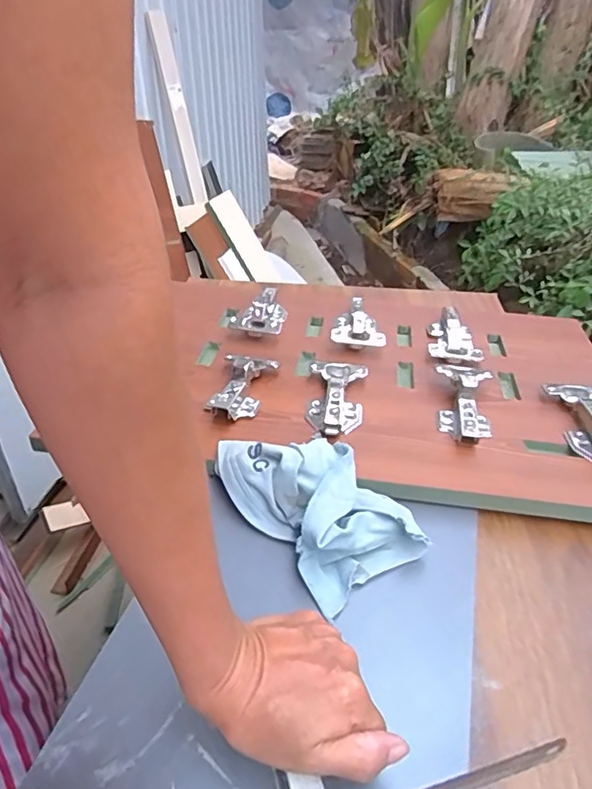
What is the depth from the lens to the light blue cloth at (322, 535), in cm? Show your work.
Edge pixels: (220, 440), (349, 596)
Actual span across the view ≈ 16.0 cm
Span in pixels = √((349 − 220)² + (596 − 440)²) = 202 px
Focal length ≈ 560 px
Depth = focal length × actual span ÷ span in pixels = 560 × 16.0 ÷ 202 = 44.4 cm
